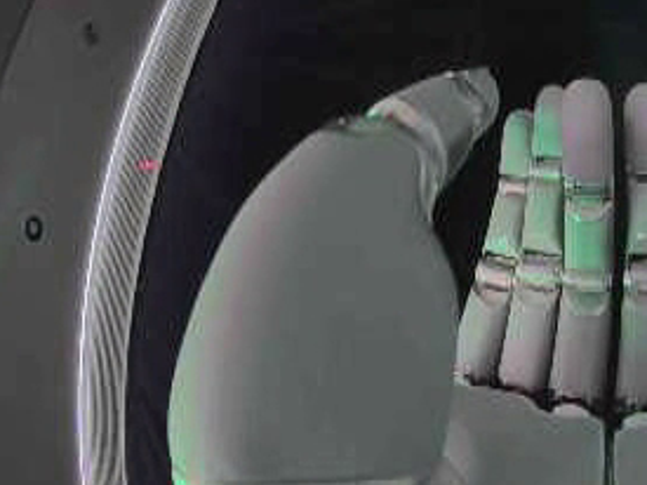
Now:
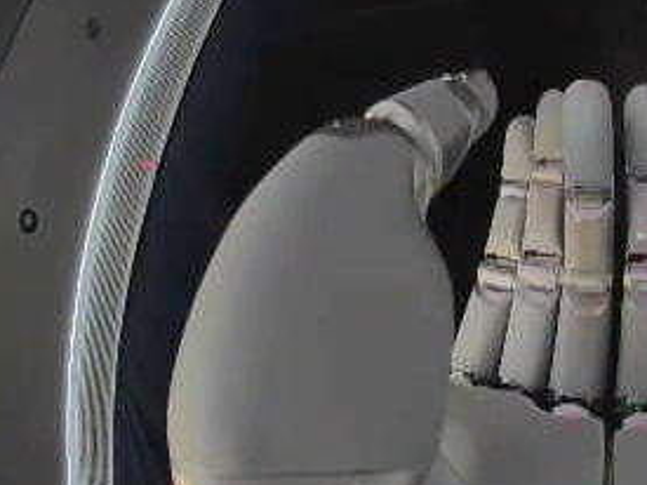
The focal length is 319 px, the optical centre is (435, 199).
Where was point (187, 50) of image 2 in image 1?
[185, 51]
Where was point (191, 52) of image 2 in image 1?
[190, 53]
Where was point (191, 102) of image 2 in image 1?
[192, 102]
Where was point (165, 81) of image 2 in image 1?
[165, 82]
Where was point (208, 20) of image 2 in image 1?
[205, 19]
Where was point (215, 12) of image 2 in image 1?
[212, 11]
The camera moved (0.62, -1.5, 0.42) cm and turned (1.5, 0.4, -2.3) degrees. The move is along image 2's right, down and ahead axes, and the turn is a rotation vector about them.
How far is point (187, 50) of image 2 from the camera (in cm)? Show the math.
Same point in image 1: (185, 51)
Lens distortion: too large to triangulate
Estimated depth ≈ 122.4 cm
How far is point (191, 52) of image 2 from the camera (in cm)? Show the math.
Same point in image 1: (190, 53)
Lens distortion: too large to triangulate
Estimated depth ≈ 124.4 cm
